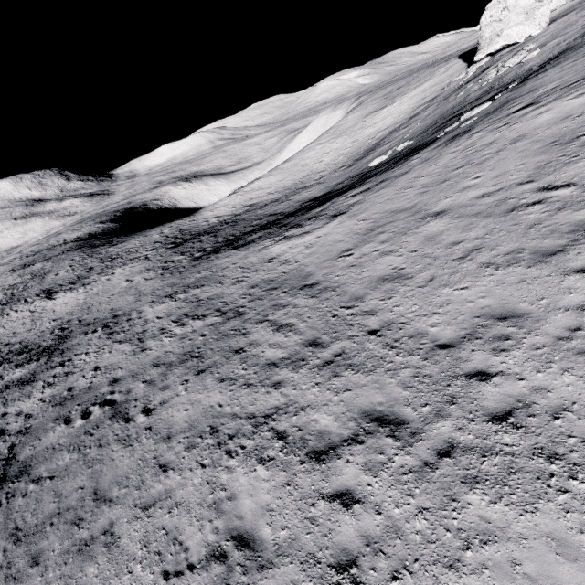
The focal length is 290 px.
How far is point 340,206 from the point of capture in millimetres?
22062

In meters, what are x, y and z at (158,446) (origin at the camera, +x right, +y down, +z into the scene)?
(-4.54, 5.22, 9.92)

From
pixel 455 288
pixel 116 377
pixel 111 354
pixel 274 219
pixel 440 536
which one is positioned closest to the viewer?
pixel 440 536

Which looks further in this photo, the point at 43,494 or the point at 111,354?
the point at 111,354

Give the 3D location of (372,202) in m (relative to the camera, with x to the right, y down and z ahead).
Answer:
(5.08, -5.72, 18.59)

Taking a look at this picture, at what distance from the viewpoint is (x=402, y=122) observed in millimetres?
39625

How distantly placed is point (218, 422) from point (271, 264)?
37.4 feet

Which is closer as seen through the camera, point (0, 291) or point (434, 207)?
point (434, 207)

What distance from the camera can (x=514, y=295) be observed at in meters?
8.02

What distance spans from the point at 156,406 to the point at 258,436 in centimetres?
562

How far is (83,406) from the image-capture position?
14172 mm

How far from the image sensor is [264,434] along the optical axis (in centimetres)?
842

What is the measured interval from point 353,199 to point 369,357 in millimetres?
15570

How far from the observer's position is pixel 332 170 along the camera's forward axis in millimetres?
42906

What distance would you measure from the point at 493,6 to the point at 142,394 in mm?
54266

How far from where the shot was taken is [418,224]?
43.8 feet

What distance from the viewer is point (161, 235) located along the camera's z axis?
5091 cm

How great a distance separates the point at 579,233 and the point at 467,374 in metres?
5.68

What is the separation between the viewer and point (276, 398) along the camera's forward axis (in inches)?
368

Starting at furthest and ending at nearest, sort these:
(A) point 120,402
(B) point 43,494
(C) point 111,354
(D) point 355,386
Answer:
(C) point 111,354, (A) point 120,402, (B) point 43,494, (D) point 355,386

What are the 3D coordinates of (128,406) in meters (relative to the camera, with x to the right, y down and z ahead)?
(-7.12, 4.94, 12.69)

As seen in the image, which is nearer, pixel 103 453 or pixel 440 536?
pixel 440 536

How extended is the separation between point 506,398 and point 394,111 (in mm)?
53345
